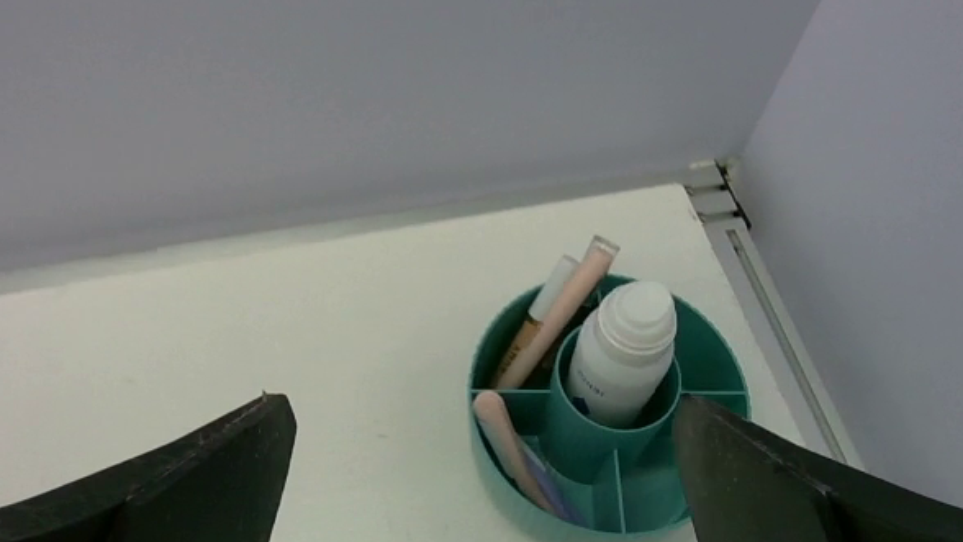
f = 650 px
Query: In the displayed image, does the tubes seen at (549, 315) lie down or up relative to the teal tub seen at (608, 518)?
Result: up
Query: Would moving the gripper left take it toward the tubes seen at (549, 315)? Answer yes or no.
Result: no
Query: Please indicate whether the gripper jaws are to the right or left of the teal tub seen at (608, 518) in the image.
Result: left
